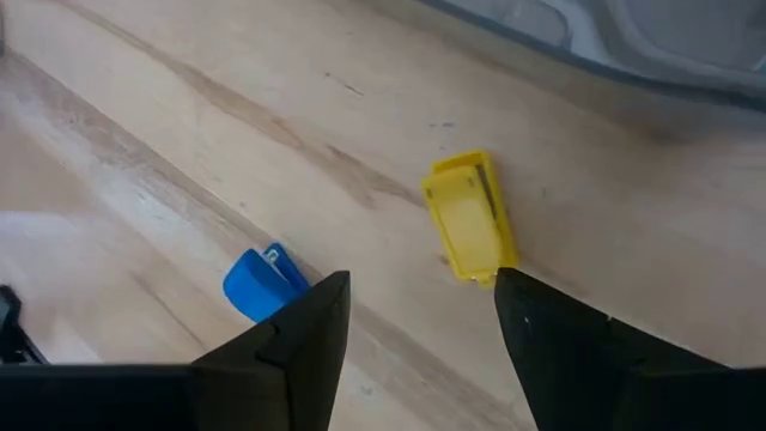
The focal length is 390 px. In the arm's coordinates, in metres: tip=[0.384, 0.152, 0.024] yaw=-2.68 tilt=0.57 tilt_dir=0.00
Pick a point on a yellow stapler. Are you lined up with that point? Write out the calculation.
Yellow stapler: pixel (470, 216)
Where the gripper would land: (453, 265)
Gap right in the image ≈ 0.012 m
Gap up in the image ≈ 0.019 m
Image right, in the arm's axes = (cos(yaw), sin(yaw)) = (cos(-2.68), sin(-2.68)) = (-0.895, -0.445)
Image up, in the arm's axes = (-sin(yaw), cos(yaw)) = (0.445, -0.895)
Move = gap right * image right + gap up * image up = 0.012 * (-0.895, -0.445) + 0.019 * (0.445, -0.895) = (-0.002, -0.022) m
Target = tip + move = (0.384, 0.152) + (-0.002, -0.022) = (0.382, 0.130) m
Length of the move = sqrt((-0.002)^2 + (-0.022)^2) = 0.022 m
Lined up (within 0.02 m)? 0.022 >= 0.02, so no
